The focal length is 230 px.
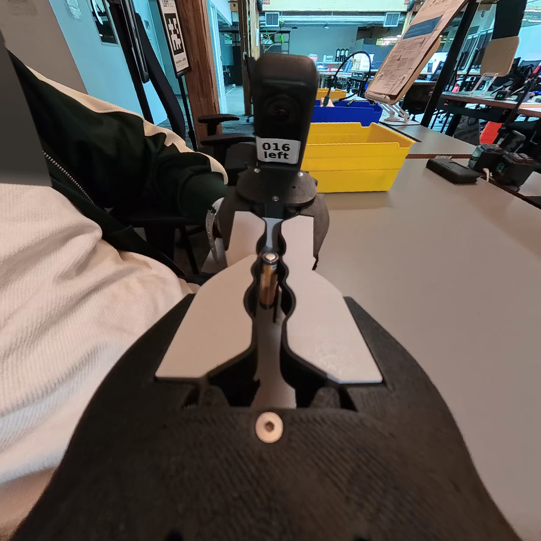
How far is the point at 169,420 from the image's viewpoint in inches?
2.02

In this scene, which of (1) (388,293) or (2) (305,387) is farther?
(1) (388,293)

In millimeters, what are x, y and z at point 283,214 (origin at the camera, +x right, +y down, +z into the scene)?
(11, -50, 203)

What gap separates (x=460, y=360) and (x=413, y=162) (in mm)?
663

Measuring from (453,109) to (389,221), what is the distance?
2.88 meters

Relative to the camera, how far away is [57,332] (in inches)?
6.82

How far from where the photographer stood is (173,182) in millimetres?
354

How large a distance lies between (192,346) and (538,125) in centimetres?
256.6

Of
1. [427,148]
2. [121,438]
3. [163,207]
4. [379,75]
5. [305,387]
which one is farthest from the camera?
[379,75]

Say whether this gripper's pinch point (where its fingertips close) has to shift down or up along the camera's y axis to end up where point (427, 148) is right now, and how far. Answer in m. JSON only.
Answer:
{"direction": "up", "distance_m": 0.408}

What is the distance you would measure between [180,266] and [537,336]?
4.329ft

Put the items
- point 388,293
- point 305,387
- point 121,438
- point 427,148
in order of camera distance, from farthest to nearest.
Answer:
point 427,148 > point 388,293 > point 305,387 > point 121,438

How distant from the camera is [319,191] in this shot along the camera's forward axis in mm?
508

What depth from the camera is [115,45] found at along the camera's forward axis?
347.1cm

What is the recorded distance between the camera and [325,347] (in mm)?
74

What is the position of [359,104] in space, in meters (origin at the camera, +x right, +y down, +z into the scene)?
(0.346, -0.646, 0.881)

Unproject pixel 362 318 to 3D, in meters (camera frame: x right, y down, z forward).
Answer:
(0.035, 0.018, 0.086)

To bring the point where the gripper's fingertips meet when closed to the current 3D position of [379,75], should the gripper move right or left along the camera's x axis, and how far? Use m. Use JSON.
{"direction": "right", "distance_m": 0.532}

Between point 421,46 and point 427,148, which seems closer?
point 427,148

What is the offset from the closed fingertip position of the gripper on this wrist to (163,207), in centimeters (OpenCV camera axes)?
(-18.7, -10.2, 25.0)

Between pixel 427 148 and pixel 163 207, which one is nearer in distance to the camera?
pixel 163 207

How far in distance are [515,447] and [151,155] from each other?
525 millimetres

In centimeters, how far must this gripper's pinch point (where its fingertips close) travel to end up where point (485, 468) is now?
21.6

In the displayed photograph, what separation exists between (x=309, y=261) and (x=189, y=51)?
1.88 meters

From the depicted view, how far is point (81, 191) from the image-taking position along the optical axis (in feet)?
0.97

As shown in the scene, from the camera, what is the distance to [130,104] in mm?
3718

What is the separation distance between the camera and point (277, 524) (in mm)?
38
